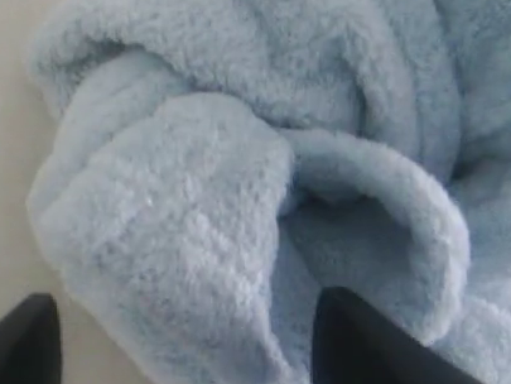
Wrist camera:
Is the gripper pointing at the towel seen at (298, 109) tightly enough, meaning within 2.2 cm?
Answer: nope
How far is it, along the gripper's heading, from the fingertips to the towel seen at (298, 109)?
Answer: Approximately 0.05 m.
